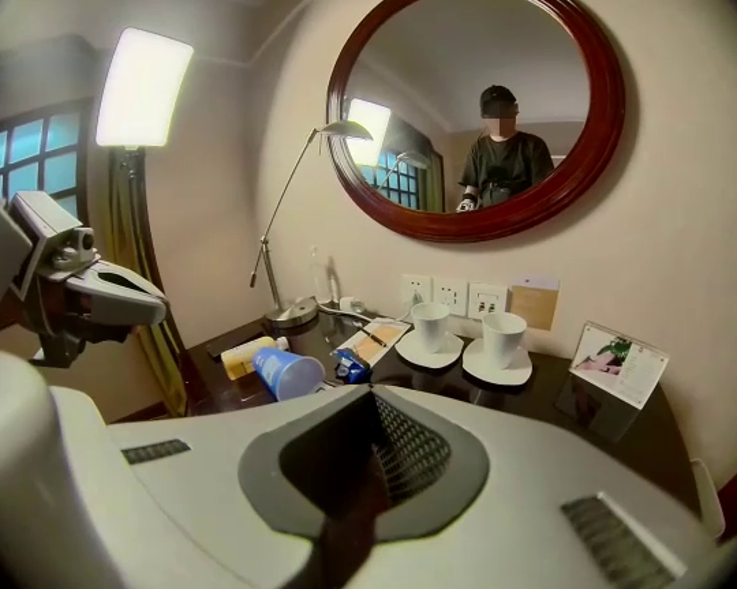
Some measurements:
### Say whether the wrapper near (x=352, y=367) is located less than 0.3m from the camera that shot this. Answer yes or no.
no

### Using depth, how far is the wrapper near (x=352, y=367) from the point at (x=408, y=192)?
It comes to 0.430m.

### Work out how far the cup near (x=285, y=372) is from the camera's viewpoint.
Close to 0.306m.

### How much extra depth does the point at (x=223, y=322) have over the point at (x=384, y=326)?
Roughly 0.488m farther from the camera.

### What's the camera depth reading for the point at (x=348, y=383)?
The depth is 0.390m.

